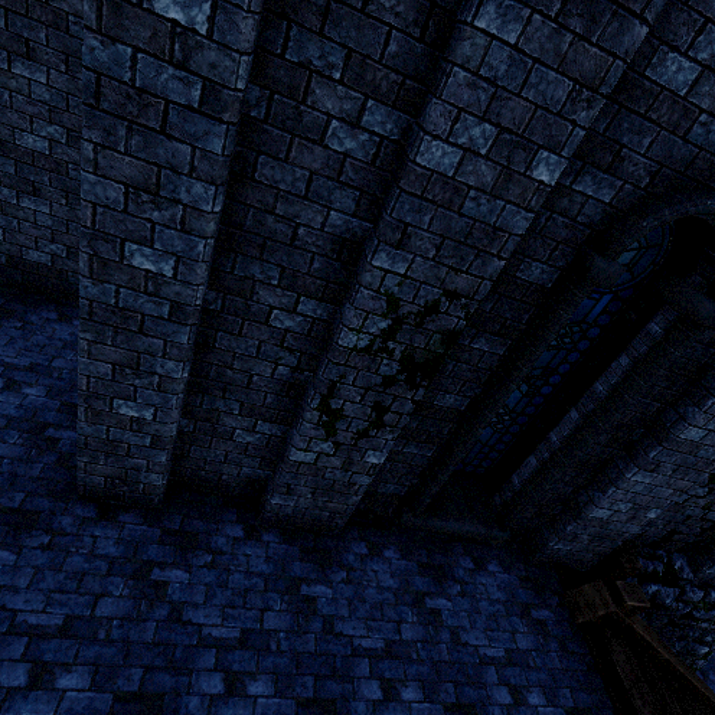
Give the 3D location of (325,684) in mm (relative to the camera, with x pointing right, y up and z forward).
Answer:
(-306, -3072, 4165)

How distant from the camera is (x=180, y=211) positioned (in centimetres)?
310

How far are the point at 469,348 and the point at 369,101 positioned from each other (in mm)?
2212

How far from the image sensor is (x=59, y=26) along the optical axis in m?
5.13

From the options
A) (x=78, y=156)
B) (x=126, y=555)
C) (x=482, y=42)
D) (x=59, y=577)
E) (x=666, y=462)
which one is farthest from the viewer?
(x=78, y=156)

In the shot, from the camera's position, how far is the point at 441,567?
18.6 ft

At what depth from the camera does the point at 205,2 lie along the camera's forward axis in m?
2.49

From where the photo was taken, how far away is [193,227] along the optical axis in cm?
316

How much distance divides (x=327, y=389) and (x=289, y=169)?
5.93 feet

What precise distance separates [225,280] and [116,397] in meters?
1.43

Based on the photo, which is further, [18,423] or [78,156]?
[78,156]

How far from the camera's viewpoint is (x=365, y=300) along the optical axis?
3.59 meters

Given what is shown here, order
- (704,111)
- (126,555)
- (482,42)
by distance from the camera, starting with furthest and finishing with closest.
1. (126,555)
2. (704,111)
3. (482,42)

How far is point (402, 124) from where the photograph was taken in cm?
316

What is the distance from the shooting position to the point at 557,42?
106 inches

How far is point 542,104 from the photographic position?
288 centimetres

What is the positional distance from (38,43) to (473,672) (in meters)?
8.23

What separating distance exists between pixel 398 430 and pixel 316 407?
0.86 meters

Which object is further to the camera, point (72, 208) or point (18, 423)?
point (72, 208)

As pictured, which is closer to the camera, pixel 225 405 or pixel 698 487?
pixel 225 405

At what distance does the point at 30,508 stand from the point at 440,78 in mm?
5126

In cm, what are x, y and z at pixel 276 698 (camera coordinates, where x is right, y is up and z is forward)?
(-72, -303, 394)

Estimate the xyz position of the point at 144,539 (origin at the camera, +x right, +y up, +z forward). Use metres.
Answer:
(-2.17, -1.87, 4.63)
